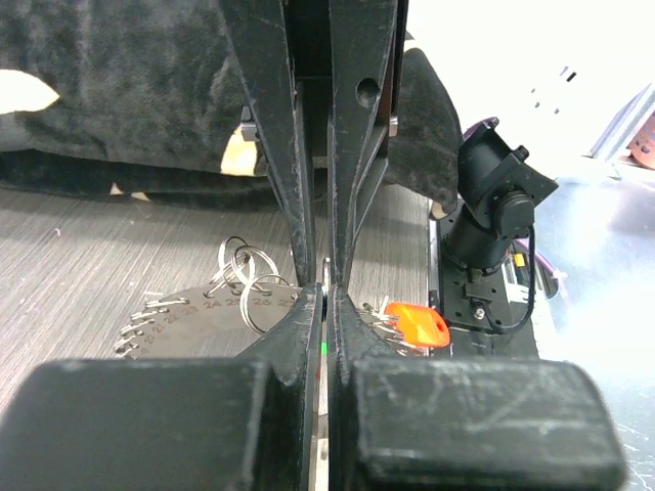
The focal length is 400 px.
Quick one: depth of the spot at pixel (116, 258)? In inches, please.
Close to 15.9 in.
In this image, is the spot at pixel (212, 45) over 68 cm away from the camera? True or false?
false
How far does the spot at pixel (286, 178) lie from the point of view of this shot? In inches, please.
6.0 in or so.
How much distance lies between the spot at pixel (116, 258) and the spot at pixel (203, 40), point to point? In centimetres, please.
About 22.7 cm, straight-line.
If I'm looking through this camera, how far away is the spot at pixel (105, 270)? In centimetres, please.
Close to 39.2 cm.
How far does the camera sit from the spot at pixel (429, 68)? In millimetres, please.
355 mm from the camera.
